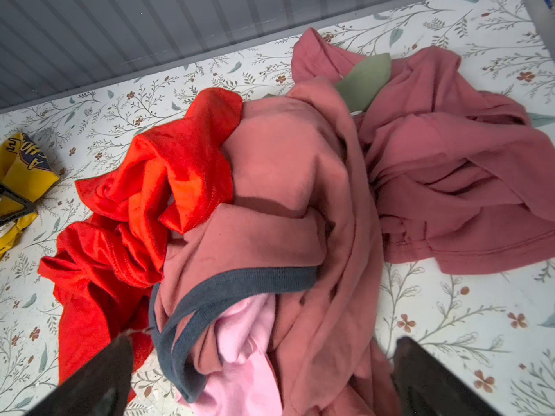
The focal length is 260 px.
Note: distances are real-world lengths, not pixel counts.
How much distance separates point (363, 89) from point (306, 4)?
229 mm

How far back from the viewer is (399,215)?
0.244m

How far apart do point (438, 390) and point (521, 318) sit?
0.722 ft

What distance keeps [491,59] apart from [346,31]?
186 millimetres

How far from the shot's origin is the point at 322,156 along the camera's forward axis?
176 mm

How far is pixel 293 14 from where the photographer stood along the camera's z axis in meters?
0.439

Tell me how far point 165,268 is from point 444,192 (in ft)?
0.785

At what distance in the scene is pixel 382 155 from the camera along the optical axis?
25.4cm

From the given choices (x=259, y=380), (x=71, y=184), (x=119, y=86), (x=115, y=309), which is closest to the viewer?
(x=259, y=380)

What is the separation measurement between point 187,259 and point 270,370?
0.107 metres

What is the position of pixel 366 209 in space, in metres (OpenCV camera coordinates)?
(0.067, 0.001, 0.204)

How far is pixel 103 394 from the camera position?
7.4 centimetres

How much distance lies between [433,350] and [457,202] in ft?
0.394

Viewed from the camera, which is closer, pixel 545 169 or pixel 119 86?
pixel 545 169

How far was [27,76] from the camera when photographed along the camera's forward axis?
0.556m

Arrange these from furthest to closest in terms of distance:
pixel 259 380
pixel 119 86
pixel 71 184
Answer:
1. pixel 119 86
2. pixel 71 184
3. pixel 259 380

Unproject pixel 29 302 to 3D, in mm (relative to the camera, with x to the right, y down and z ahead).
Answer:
(-364, 129, 369)

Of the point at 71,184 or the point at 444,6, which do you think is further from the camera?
the point at 71,184

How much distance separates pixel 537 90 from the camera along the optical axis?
290 mm

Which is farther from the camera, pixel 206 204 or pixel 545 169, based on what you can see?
pixel 545 169

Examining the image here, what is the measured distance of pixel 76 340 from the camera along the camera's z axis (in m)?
0.230

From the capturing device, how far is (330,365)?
19.9 centimetres

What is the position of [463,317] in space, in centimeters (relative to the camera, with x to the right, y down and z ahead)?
(15.9, 8.8, 23.7)
